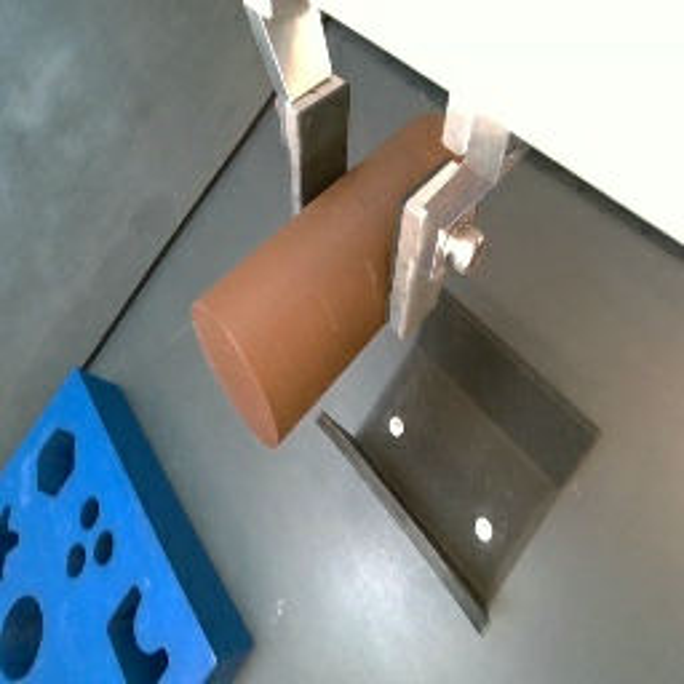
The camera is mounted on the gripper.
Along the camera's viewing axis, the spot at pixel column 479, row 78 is seven centimetres out.
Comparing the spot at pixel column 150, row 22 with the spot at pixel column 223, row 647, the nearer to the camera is the spot at pixel column 223, row 647.
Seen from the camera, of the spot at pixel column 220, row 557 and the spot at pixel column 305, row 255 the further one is the spot at pixel column 220, row 557.
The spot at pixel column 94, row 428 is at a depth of thirty-four centimetres.
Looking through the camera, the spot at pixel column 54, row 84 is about thirty-seven centimetres away.
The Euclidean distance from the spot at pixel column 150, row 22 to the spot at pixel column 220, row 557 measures thirty-six centimetres.
